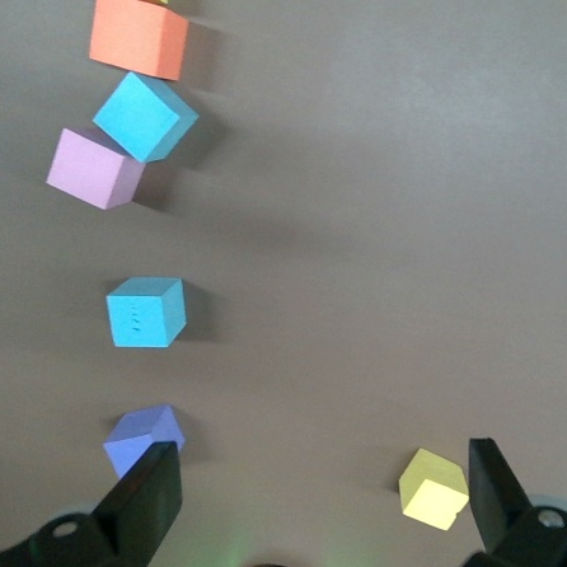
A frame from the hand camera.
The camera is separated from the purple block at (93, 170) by 47.3 cm.
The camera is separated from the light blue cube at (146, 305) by 51.6 cm.
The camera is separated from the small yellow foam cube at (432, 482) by 58.4 cm.
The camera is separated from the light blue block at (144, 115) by 45.9 cm.
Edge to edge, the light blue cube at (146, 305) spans 8.0 cm.
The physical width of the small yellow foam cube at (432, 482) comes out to 8.4 cm.
